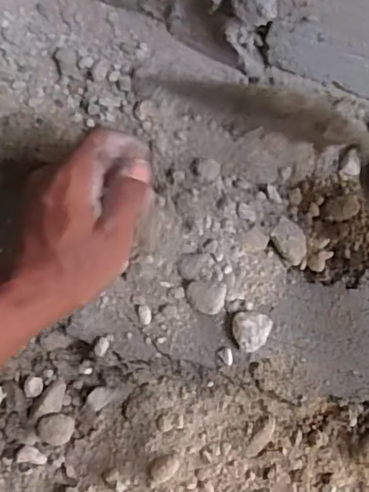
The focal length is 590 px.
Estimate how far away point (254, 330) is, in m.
0.436
